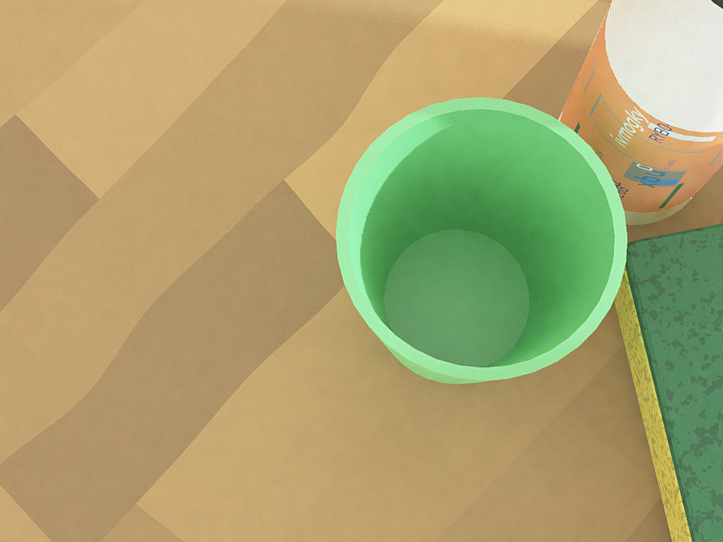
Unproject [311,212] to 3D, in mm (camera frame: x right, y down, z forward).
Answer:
(-15, -17, 419)

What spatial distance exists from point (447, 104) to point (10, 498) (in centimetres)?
17.1

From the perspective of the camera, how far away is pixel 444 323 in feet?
1.338

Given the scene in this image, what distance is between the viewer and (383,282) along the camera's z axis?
0.405 metres

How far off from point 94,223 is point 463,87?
0.389ft

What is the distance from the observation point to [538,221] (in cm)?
38.2

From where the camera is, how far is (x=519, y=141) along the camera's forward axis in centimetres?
35.2

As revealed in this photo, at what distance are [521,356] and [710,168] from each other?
71 millimetres

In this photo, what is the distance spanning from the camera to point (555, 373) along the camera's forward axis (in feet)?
1.342

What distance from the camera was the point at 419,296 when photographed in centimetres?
40.9

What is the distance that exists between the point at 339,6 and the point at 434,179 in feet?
0.279

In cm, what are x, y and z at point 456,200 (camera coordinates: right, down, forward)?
(2.7, -2.0, 39.3)

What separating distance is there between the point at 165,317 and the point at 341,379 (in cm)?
5.5

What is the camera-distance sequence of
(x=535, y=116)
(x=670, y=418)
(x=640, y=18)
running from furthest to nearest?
1. (x=670, y=418)
2. (x=535, y=116)
3. (x=640, y=18)

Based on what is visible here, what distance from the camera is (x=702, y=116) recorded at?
0.321 meters

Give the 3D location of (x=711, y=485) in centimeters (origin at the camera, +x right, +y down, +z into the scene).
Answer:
(9.3, 5.7, 37.3)

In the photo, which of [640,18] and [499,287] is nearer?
[640,18]

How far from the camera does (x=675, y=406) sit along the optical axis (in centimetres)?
37.7

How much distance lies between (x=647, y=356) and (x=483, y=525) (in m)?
0.067

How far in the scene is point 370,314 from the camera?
0.328 metres

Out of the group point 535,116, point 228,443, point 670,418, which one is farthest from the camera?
point 228,443
